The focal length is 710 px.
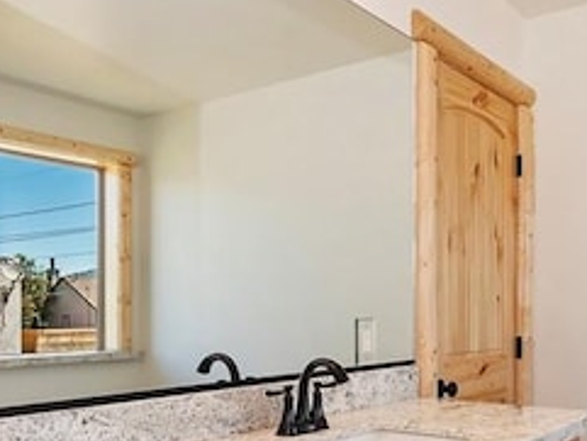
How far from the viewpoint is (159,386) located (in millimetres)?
1505

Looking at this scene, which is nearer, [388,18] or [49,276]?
[49,276]

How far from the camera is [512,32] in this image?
10.1 ft

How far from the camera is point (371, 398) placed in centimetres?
210

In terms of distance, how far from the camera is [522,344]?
2.88m

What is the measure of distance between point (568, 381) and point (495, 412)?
111 centimetres

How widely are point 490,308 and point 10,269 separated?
1914 millimetres

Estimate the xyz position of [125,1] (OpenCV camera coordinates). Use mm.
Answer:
(-348, -453, 1603)

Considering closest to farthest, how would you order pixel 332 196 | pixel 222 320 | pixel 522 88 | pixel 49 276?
pixel 49 276 < pixel 222 320 < pixel 332 196 < pixel 522 88

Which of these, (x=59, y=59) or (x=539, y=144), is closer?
(x=59, y=59)

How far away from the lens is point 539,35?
3.15 metres

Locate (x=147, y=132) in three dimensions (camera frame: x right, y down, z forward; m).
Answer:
(-0.31, -0.18, 1.62)

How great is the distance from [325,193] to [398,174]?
35 cm

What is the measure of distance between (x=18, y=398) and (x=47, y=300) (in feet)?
0.64

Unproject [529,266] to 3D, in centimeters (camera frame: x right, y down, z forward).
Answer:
(102, 20, 298)

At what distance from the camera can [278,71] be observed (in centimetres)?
202

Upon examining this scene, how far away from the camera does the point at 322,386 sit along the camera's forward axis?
181 cm

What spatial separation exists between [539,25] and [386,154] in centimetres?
128

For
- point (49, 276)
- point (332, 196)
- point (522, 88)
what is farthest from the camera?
point (522, 88)

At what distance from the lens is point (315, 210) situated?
6.79ft

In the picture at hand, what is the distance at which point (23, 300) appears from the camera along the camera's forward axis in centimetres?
133

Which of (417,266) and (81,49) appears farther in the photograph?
(417,266)

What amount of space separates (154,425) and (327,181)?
0.96 metres
